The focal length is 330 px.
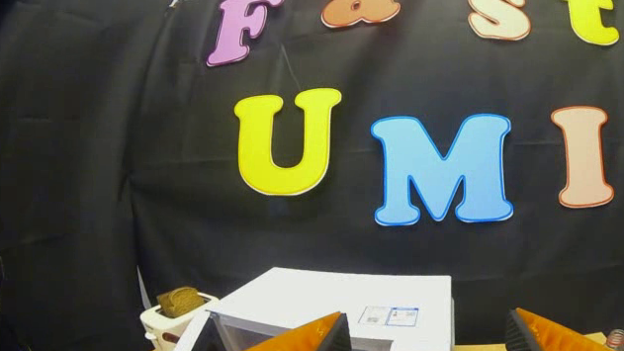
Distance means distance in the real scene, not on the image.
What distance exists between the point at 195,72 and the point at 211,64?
2.70 inches

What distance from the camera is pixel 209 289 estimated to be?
0.915 m

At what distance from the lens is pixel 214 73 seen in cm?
92.7

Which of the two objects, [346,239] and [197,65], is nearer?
[346,239]

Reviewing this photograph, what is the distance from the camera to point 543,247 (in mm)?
567

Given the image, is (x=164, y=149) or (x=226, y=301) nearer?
(x=226, y=301)

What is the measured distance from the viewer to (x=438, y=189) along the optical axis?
2.215ft

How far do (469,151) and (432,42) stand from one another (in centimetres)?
34.1

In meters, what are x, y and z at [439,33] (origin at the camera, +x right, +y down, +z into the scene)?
(0.296, -0.426, 0.695)

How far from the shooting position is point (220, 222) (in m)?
0.896

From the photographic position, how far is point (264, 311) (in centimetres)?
47.4

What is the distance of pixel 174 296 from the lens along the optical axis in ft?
2.049

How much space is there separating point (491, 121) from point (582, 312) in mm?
620

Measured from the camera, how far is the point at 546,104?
0.583 meters

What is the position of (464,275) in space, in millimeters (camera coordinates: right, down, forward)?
(341, 271, 641)

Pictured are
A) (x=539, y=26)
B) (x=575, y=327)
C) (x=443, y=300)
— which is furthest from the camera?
(x=539, y=26)

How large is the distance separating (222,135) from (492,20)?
0.832 metres

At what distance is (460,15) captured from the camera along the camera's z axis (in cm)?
67.9

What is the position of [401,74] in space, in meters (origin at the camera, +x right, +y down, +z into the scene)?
(0.207, -0.286, 0.725)

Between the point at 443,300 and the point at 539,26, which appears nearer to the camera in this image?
the point at 443,300

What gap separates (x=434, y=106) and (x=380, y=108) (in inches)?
5.20

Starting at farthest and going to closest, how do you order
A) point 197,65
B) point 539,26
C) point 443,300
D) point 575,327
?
point 197,65 > point 539,26 > point 575,327 > point 443,300

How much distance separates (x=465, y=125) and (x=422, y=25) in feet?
1.105
